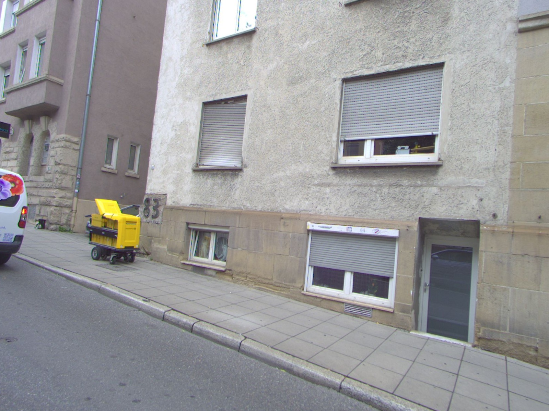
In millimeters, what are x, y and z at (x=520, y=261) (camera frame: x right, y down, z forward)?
(3501, 771, 4610)

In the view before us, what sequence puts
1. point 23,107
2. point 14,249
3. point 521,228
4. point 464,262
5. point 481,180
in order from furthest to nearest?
point 23,107 > point 14,249 > point 464,262 > point 481,180 > point 521,228

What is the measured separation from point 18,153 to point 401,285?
16.4 metres

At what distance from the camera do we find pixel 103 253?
852 cm

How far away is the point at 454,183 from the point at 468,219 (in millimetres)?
584

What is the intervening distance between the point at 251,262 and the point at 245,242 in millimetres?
439

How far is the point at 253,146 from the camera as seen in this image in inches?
303

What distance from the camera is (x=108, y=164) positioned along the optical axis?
14.2 meters

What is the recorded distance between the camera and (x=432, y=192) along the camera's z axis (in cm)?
543

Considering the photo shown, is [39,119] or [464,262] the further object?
[39,119]

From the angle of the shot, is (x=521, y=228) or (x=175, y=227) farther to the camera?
(x=175, y=227)

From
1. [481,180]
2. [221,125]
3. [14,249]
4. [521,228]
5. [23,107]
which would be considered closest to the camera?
[521,228]

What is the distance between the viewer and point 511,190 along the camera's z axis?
484 centimetres

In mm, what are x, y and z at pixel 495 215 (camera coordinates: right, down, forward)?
(3297, 140, 4858)

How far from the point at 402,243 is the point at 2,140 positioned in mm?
18174

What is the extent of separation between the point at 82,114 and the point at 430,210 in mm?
12881

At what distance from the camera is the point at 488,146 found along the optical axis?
5.07 meters

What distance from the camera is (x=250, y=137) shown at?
7.80 m

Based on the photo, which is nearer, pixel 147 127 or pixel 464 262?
pixel 464 262

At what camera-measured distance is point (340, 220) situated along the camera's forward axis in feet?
20.5

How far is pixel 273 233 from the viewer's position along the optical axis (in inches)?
277

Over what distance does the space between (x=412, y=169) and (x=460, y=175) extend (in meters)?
0.75

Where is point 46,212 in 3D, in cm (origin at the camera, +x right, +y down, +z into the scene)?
(-826, 25, 1279)
